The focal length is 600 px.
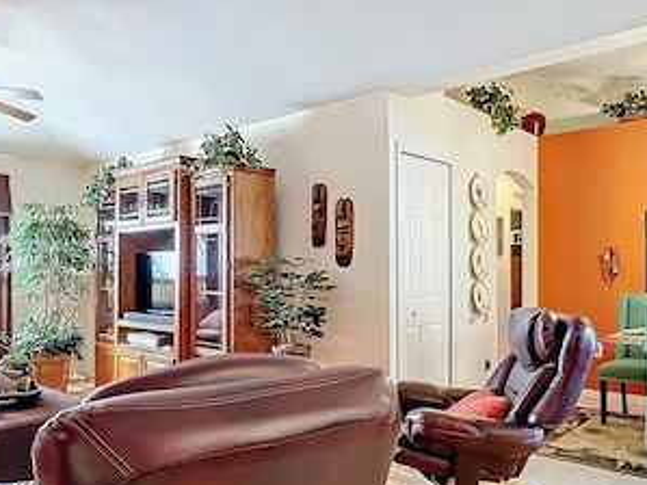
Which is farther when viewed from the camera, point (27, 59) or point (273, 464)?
point (27, 59)

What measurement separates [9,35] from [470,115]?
12.0ft

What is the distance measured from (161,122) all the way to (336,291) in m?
2.32

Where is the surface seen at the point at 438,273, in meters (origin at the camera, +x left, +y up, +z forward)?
(-0.88, -0.25, 4.75)

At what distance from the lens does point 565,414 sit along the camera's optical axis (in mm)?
2636

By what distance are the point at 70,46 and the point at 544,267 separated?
4.64 metres

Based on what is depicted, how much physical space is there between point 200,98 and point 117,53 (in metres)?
0.71

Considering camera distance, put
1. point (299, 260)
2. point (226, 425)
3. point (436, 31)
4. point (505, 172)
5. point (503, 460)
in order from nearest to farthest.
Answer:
point (226, 425)
point (503, 460)
point (436, 31)
point (299, 260)
point (505, 172)

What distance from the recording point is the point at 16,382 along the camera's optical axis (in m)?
3.27

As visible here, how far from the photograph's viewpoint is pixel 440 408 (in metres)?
3.13

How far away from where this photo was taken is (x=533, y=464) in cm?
381

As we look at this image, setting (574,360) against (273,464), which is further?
(574,360)

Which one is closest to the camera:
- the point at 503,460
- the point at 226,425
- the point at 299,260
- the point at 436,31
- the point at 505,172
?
the point at 226,425

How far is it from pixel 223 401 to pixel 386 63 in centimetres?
328

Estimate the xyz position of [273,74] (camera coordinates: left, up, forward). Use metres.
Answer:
(0.36, 1.16, 4.24)

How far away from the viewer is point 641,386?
5.39 metres

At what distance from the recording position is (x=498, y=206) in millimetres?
6180

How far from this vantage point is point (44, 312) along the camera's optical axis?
21.3 ft

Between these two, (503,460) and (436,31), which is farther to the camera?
(436,31)

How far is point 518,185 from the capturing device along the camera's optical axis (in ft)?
20.5

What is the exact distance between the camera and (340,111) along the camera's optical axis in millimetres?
4486

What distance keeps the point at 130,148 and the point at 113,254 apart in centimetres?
126

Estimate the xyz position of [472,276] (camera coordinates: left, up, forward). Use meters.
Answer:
(-1.25, -0.30, 5.22)
